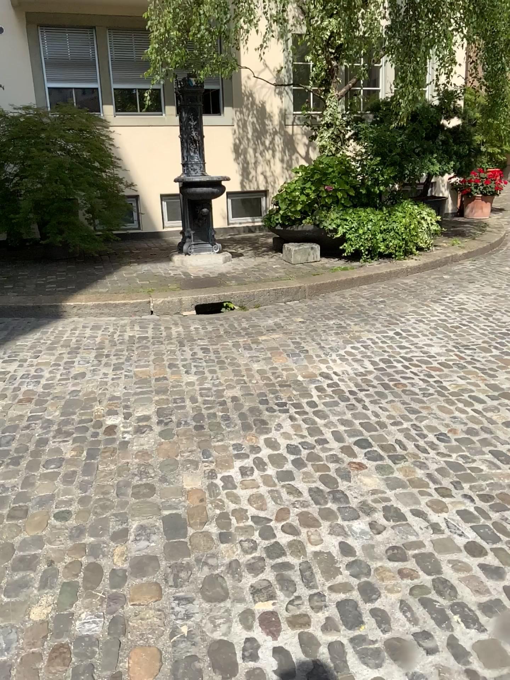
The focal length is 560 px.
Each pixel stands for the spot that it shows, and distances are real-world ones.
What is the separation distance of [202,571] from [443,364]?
96.2 inches

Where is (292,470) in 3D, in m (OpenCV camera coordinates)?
(0.16, 0.58, 2.50)

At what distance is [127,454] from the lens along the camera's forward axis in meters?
2.66

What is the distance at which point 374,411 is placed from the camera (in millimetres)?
3041

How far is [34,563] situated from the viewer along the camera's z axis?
1.94m

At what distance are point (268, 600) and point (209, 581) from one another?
0.21 m

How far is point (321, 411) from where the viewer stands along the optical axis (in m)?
3.07

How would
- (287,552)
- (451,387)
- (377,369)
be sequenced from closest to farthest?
(287,552), (451,387), (377,369)

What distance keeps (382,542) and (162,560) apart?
0.78 metres

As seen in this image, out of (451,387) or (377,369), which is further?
(377,369)

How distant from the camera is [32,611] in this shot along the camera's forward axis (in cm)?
173

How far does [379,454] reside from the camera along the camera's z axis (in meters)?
2.61

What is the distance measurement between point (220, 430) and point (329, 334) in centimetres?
190

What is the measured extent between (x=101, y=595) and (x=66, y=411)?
1.51 metres

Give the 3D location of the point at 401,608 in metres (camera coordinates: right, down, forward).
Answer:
(0.44, 0.83, 1.73)

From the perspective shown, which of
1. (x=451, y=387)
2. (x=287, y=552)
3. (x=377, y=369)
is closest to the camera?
(x=287, y=552)

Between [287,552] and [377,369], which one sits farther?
[377,369]

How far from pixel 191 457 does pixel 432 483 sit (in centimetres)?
108

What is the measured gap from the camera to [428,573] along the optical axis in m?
1.87

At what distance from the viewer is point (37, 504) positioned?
7.44 ft

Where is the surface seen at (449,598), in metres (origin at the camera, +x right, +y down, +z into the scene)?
(0.60, 0.81, 1.77)

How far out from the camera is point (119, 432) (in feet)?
9.39
